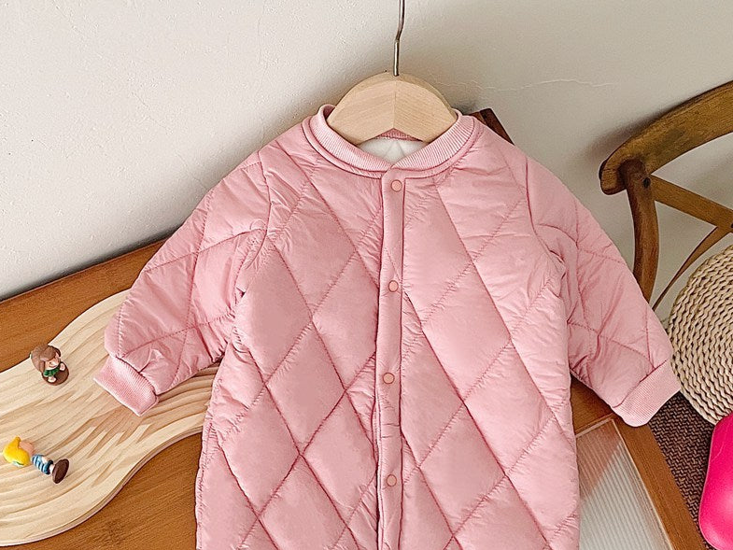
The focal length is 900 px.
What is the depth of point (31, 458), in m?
0.991
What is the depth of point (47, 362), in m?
1.023
